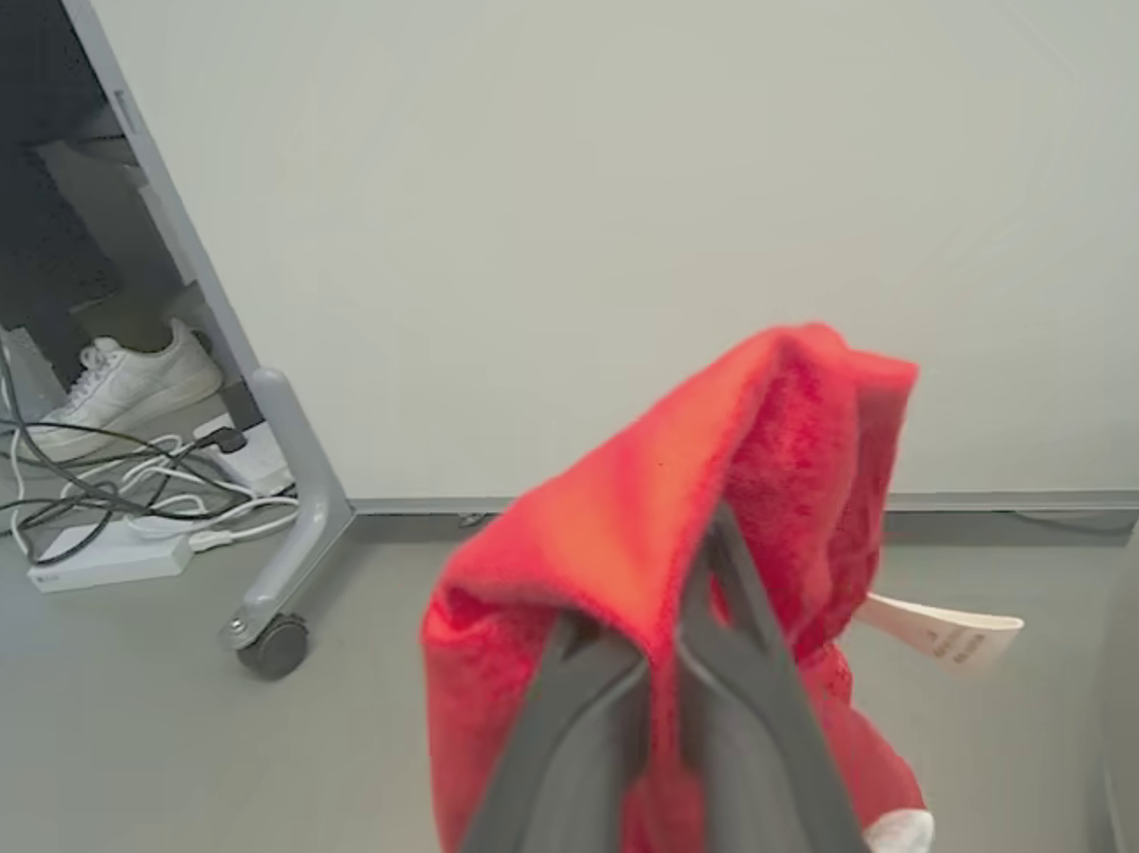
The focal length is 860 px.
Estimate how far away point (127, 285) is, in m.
1.363
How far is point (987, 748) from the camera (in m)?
0.653
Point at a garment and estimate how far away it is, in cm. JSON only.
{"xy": [767, 436], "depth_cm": 10.0}
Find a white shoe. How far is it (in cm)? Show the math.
Pixel: (136, 388)
Edges: (90, 348), (138, 425)
Apparent size = √((138 - 90)² + (425 - 348)²) = 91 px
Physical size ≈ 13.9 cm
Depth = focal length × physical size / apparent size = 860 × 13.9 / 91 = 131.4 cm
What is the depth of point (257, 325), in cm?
82.9
